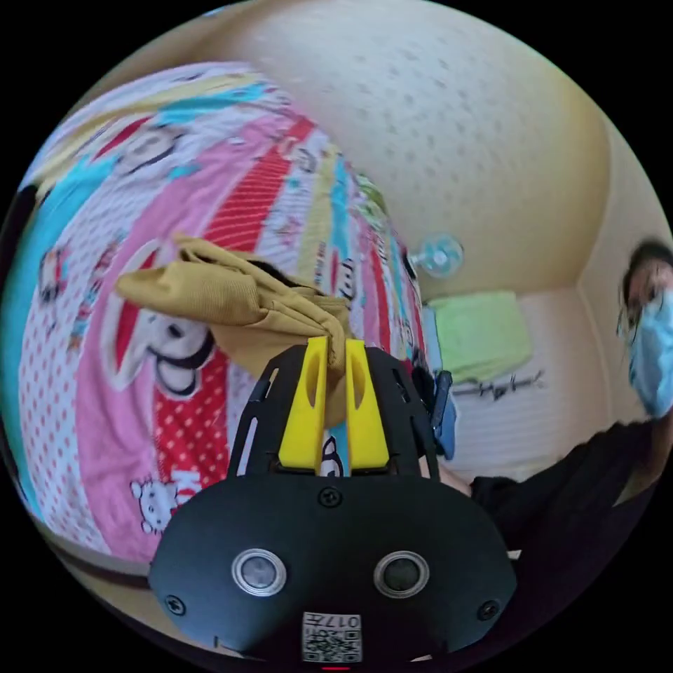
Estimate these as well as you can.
Query: Say whether the surface at x=289, y=177 sits closer to the lens than the surface at x=245, y=216 does. True or false?
Result: false
Query: Please tell me the depth of the surface at x=500, y=333 as seen from the camera. Give it in inches. Reply in plain English.
Result: Roughly 69.0 inches from the viewpoint.
Query: Check whether the distance from the camera to the surface at x=406, y=302 is below 20 inches. True or false?
Result: false
